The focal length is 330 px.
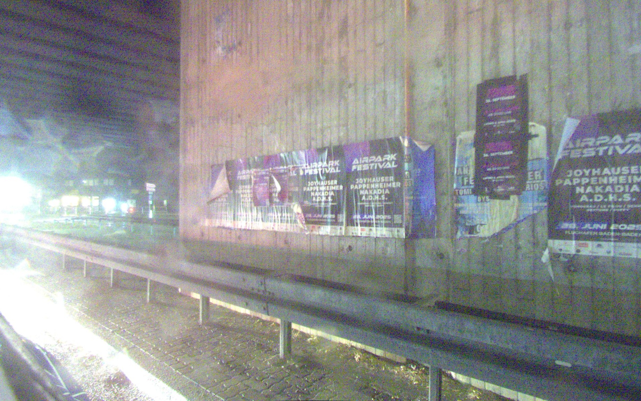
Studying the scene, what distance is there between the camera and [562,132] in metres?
2.09

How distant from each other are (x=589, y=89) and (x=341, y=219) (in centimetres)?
200

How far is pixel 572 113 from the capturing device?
209 cm

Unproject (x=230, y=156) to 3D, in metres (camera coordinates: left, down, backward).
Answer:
(1.10, -0.54, -4.29)

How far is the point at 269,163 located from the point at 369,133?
1318 mm

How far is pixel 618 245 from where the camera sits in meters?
1.93

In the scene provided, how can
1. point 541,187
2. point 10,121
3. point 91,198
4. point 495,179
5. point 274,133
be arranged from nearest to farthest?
1. point 541,187
2. point 495,179
3. point 274,133
4. point 10,121
5. point 91,198

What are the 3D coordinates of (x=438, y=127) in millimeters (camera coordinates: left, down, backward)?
(-974, -554, -2637)

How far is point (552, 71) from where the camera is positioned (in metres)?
2.13

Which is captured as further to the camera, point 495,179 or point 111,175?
point 111,175

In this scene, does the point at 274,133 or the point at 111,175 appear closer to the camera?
the point at 274,133

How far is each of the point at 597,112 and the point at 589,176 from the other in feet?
1.24

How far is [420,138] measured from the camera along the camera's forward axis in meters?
2.76

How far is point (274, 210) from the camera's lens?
3758 millimetres

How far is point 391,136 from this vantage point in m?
2.84

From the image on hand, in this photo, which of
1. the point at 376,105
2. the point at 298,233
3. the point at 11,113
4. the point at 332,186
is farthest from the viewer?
the point at 11,113

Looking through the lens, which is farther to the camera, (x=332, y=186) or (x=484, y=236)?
(x=332, y=186)

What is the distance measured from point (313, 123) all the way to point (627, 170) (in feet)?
7.99

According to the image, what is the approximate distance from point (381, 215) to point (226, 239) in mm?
2211

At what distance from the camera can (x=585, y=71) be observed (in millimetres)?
2044

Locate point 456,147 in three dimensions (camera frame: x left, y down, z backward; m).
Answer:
(-1.08, -0.38, -2.55)

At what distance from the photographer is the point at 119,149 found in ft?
68.9

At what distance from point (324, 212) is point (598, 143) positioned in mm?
2114
